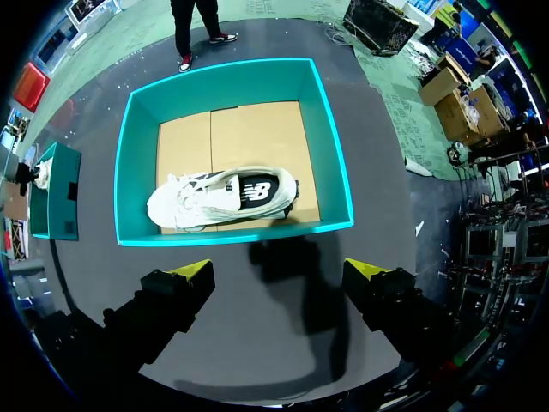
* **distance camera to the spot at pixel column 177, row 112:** 35 cm.
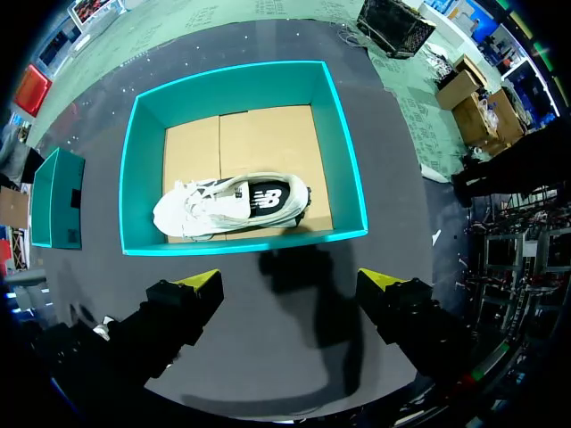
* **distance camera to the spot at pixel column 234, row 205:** 27 cm.
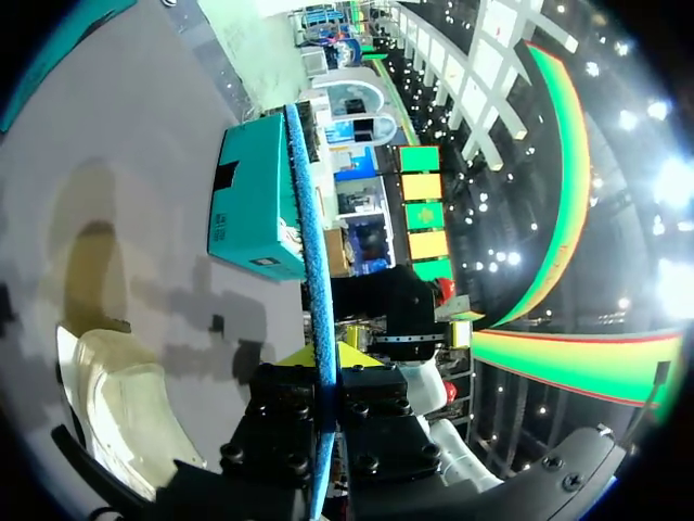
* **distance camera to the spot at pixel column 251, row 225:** 36 cm.
